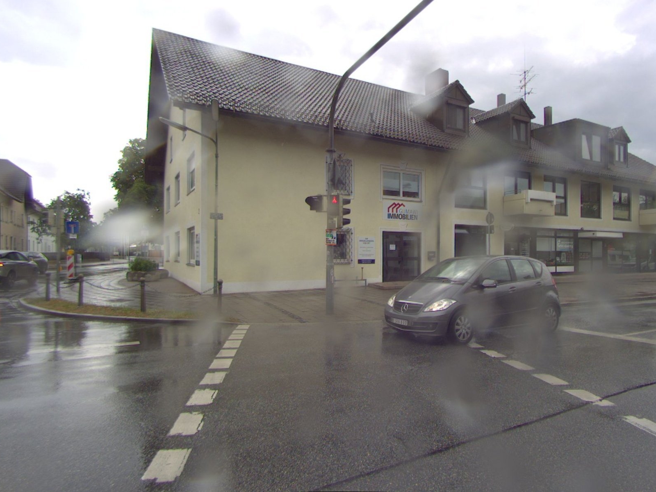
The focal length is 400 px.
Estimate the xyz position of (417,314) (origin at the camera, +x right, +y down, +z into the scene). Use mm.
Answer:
(1743, 1284, 7793)

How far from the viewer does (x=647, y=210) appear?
2626 centimetres

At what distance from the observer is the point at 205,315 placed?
987 cm

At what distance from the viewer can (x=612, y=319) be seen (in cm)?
948

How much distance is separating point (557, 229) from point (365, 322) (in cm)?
1435

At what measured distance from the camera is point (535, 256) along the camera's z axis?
25.7 meters

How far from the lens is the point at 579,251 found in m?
23.9

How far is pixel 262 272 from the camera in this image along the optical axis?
49.3ft

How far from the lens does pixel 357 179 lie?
1690 centimetres

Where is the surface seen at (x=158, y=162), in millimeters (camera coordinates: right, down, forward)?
(-10384, -4954, 25289)

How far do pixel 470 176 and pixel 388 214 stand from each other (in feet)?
18.8

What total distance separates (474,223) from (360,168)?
22.6 feet

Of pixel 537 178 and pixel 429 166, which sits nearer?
pixel 429 166

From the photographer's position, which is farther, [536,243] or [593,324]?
[536,243]

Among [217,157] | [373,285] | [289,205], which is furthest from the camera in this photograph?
[373,285]

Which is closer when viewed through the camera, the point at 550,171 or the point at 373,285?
the point at 373,285

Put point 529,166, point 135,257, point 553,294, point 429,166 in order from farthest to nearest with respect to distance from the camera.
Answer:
point 529,166, point 135,257, point 429,166, point 553,294

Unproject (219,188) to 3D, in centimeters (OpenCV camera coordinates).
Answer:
(-380, -192, 1434)

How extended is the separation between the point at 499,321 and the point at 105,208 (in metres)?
22.9

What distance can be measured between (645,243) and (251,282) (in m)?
29.0

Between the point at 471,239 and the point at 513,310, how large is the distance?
12815 millimetres

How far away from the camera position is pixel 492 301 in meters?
7.32

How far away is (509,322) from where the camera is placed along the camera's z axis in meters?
7.54
